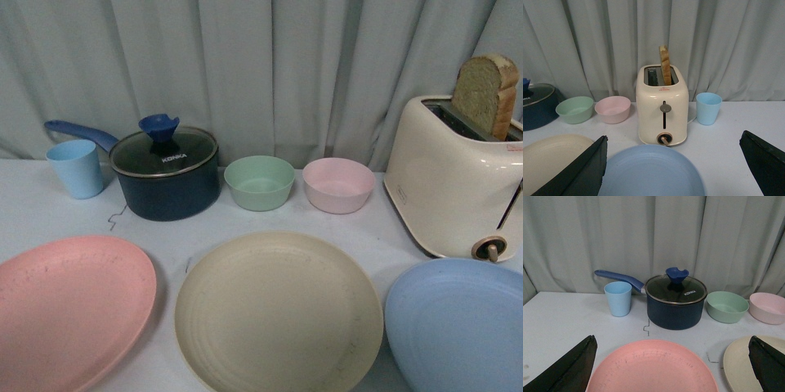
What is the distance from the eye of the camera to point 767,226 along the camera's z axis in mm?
506

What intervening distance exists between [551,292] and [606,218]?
35.4cm

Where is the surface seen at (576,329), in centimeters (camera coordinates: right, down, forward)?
(-21.0, 9.5, 50.1)

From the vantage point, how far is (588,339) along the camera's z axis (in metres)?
0.092

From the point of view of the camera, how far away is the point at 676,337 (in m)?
0.479

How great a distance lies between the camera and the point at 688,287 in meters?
0.509

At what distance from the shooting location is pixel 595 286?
2.061ft

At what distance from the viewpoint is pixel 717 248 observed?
1.749 feet

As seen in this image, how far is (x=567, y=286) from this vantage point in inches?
25.51

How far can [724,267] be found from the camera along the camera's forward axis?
0.570 meters

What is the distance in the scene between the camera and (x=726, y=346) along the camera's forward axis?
45.7 centimetres

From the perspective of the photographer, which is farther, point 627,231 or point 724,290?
point 724,290

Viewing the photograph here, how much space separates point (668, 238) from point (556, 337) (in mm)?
399

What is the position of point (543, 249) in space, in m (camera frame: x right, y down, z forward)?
(-0.330, -0.134, 0.552)

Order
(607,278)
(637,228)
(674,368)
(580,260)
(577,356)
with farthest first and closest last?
1. (607,278)
2. (580,260)
3. (637,228)
4. (674,368)
5. (577,356)

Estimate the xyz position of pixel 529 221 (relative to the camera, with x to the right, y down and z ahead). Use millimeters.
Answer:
(-335, -196, 499)

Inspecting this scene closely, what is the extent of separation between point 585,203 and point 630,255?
17.7cm

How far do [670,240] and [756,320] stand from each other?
343 millimetres

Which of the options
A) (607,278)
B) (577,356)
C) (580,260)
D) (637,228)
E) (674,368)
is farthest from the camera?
(607,278)

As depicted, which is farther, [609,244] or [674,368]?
[609,244]

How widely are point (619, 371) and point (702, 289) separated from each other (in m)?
0.297

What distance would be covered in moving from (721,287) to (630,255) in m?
0.311

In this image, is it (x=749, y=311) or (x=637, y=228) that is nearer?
(x=637, y=228)
